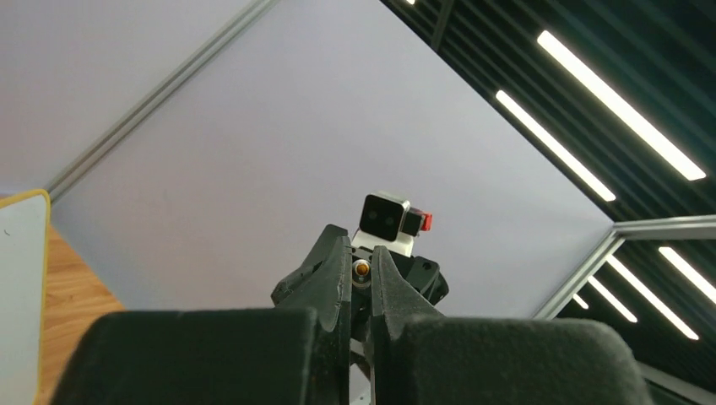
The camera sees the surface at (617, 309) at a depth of 332.3 cm.
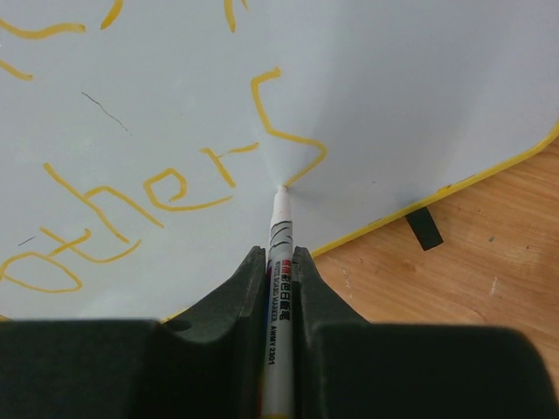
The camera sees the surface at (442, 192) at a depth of 20.6 cm.
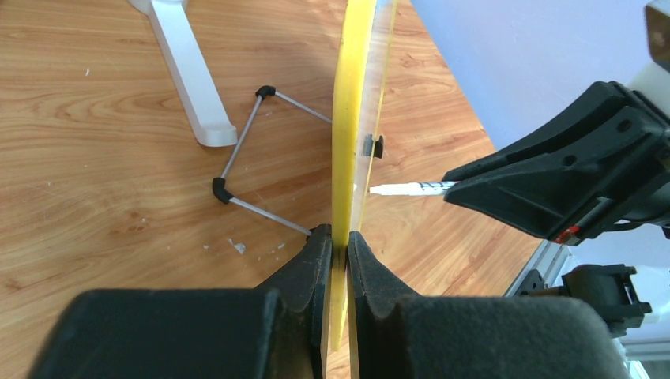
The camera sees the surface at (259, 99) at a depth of 37.4 cm.
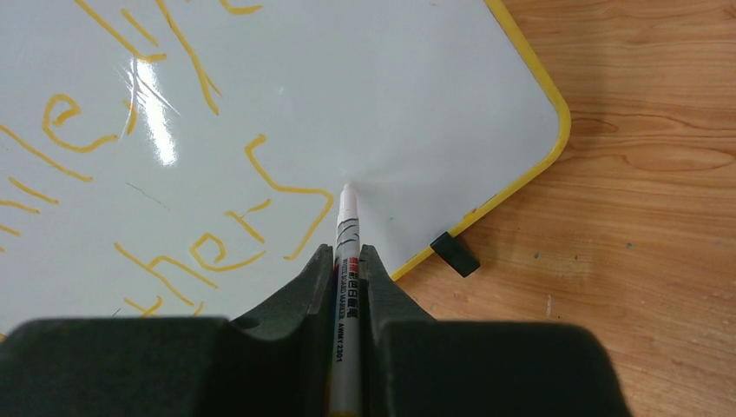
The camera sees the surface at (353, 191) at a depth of 18.9 cm.
